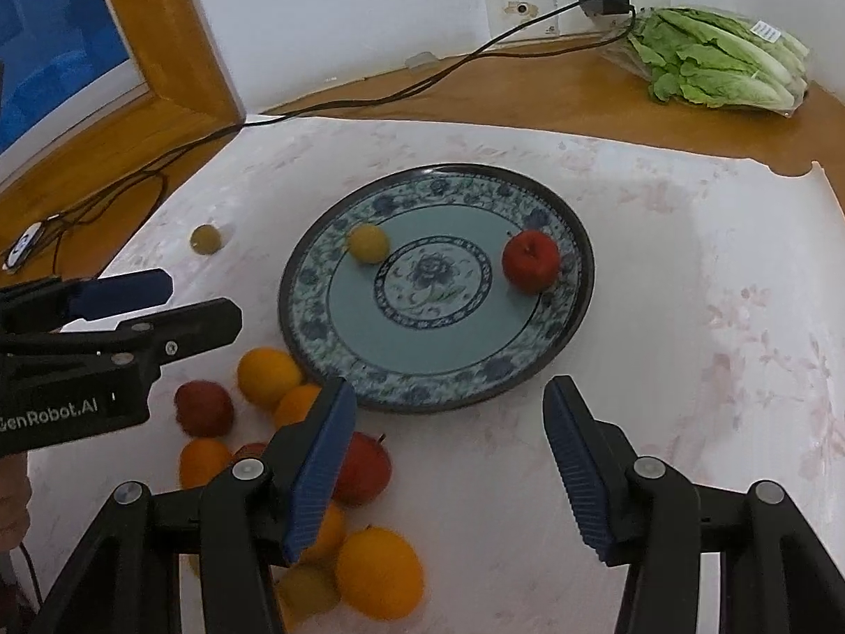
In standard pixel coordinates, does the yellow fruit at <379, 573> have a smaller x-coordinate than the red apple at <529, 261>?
yes
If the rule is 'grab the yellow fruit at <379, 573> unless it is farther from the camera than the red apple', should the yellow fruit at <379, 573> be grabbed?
yes
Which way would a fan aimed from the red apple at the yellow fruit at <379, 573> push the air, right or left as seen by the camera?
left
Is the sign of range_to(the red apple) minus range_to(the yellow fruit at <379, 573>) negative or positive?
positive
